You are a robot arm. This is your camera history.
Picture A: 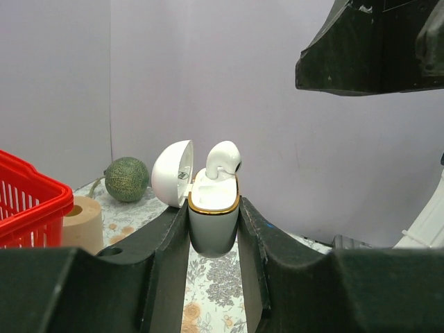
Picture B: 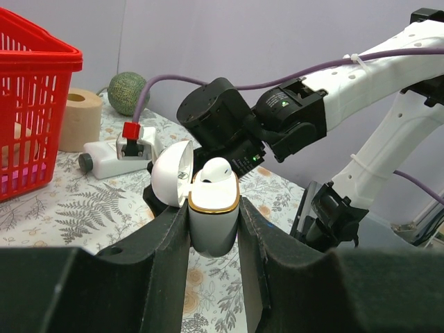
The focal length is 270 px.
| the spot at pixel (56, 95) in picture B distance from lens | 15.3in. |
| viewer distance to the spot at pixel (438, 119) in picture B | 14.8in. |
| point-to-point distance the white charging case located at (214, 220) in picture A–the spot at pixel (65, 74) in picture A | 28.7in. |
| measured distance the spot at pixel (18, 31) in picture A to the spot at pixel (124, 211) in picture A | 18.1in. |
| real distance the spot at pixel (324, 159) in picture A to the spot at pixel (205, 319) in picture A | 18.1in. |
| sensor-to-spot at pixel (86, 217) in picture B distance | 17.7in. |
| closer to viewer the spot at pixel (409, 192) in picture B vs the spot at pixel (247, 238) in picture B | The spot at pixel (247, 238) in picture B. |
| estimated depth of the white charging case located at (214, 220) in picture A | 4.4in. |
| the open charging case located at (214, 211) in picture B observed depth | 4.4in. |
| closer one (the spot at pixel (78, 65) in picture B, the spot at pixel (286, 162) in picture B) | The spot at pixel (78, 65) in picture B. |
